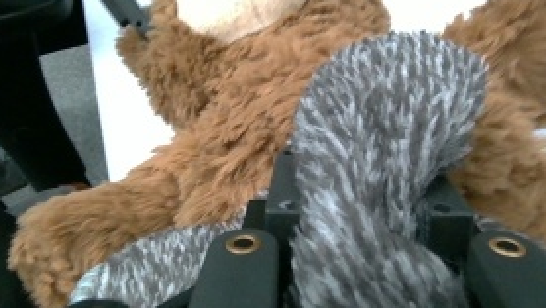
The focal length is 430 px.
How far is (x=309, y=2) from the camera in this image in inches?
7.05

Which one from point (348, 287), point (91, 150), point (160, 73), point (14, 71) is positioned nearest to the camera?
point (348, 287)

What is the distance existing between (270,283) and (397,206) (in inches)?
1.12

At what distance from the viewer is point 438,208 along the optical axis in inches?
3.13

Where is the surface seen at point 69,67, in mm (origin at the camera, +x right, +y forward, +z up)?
(-698, 1528, 300)

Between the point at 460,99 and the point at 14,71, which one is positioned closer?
the point at 460,99

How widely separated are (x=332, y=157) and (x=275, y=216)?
1.6cm

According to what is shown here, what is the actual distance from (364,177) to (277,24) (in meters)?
0.12

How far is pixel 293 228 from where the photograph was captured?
0.08 meters

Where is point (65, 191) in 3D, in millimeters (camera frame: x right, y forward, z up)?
(-187, 405, -34)

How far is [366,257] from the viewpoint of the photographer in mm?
68

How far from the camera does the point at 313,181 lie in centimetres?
8.2

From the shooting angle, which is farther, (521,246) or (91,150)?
(91,150)

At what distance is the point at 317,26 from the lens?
172mm

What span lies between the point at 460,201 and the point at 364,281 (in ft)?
0.09

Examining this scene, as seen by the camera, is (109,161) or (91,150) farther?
(91,150)

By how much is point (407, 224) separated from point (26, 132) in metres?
0.50

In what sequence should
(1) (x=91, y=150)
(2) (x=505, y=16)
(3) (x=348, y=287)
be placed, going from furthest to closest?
1. (1) (x=91, y=150)
2. (2) (x=505, y=16)
3. (3) (x=348, y=287)

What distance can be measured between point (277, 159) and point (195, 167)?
0.153 ft

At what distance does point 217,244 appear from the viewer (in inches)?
2.88

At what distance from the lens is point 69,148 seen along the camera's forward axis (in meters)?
0.53

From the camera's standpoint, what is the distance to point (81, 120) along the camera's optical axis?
1.34 metres

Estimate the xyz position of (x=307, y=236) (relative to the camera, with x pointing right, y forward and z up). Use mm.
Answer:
(6, 74, -14)
